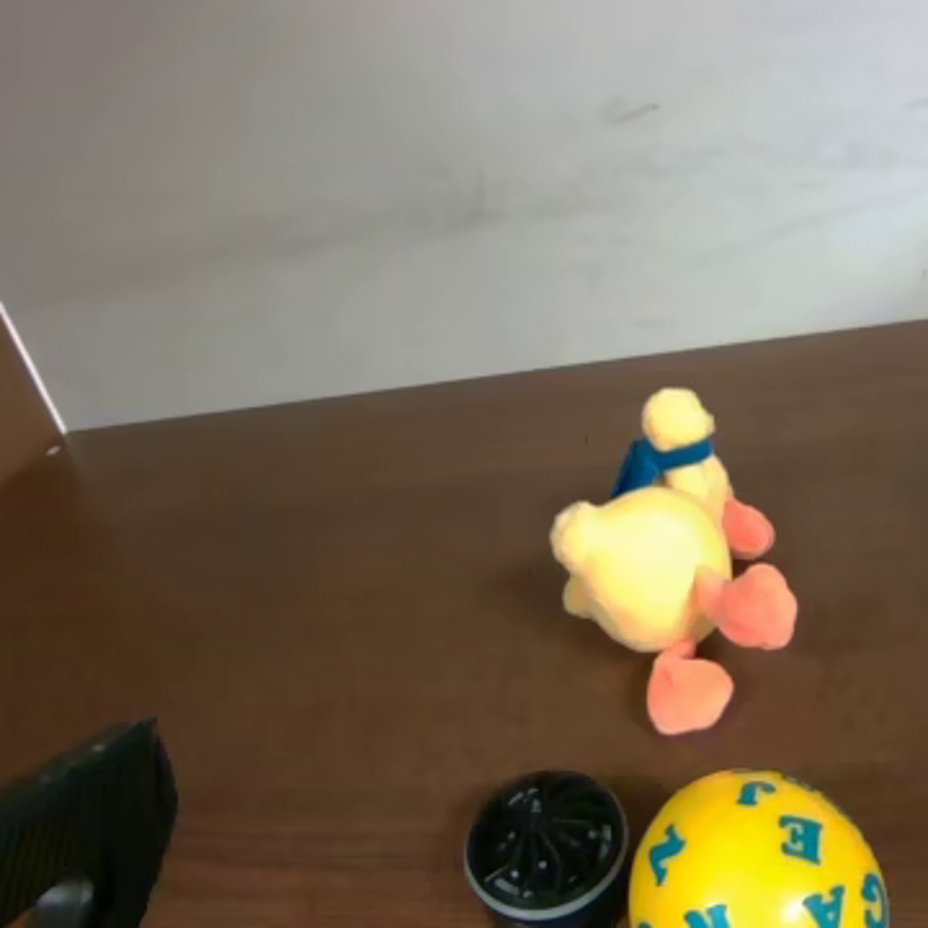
Relative to the end effector, the yellow lettered ball falls on the right.
The sideways and vertical offset from the gripper's axis to the black round cap is 0.01 meters left and 0.14 meters down.
From the hand camera's perspective, the yellow lettered ball is offset from the gripper centerline by 0.11 meters down.
